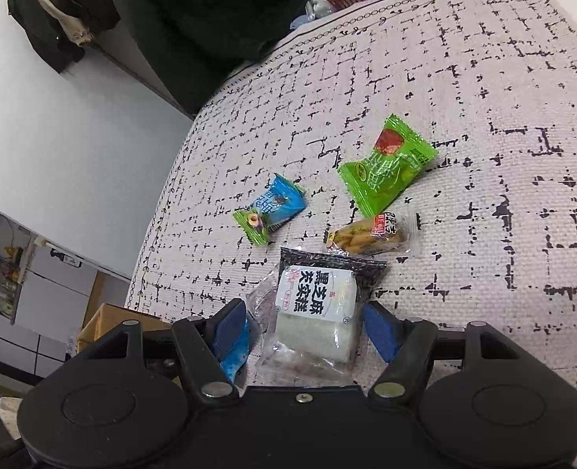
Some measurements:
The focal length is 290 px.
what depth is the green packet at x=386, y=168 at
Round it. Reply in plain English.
17 centimeters from the camera.
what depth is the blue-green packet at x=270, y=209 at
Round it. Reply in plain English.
24 centimeters from the camera.
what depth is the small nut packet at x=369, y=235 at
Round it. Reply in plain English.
16 centimeters from the camera.
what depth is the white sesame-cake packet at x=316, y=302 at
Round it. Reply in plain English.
16 centimeters from the camera.
